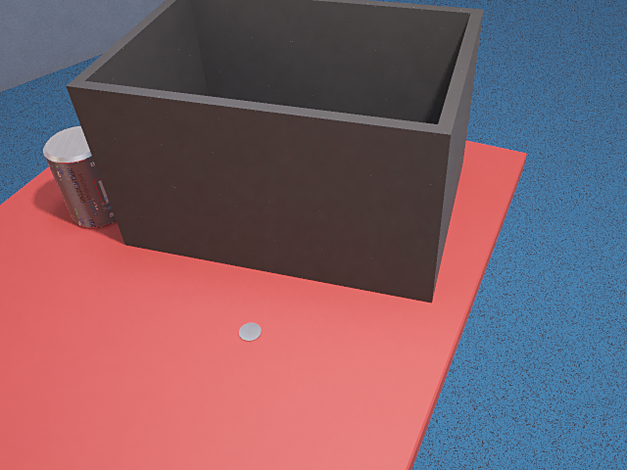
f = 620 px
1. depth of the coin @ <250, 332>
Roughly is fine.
Around 66 cm.
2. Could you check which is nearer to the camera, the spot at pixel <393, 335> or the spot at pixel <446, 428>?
The spot at pixel <393, 335>.
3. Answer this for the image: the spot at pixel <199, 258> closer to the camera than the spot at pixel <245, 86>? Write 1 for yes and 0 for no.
1
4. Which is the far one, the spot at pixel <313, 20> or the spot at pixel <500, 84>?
The spot at pixel <500, 84>.
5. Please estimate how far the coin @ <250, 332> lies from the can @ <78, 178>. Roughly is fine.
Around 28 cm.
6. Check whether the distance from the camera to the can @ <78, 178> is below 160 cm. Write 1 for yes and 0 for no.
1
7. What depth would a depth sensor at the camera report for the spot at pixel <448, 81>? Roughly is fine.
Around 76 cm.
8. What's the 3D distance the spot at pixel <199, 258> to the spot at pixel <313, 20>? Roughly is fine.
Around 32 cm.
